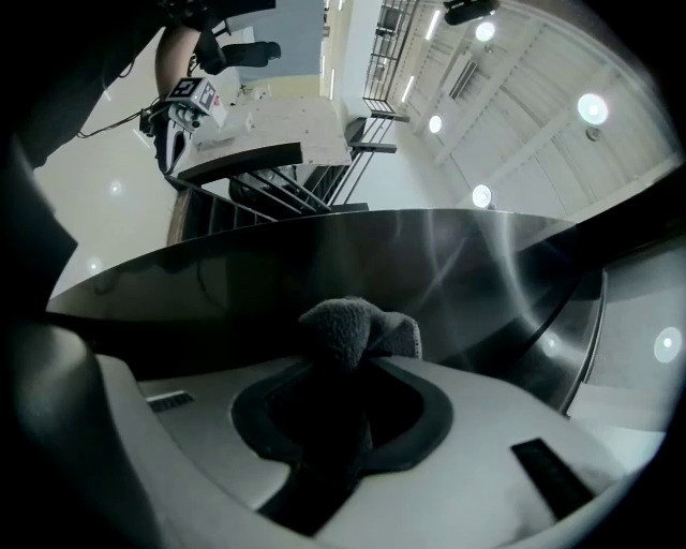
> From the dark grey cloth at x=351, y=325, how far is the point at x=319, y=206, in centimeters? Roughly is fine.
Around 233cm.
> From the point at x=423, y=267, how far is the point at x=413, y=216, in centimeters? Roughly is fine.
Around 5cm.
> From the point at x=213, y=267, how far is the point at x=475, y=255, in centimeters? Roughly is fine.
Around 28cm.
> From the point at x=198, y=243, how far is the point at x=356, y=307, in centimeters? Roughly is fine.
Around 16cm.
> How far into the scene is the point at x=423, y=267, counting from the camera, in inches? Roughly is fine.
Maybe 6in.
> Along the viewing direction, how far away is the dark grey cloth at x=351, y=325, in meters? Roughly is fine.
0.09m, roughly.
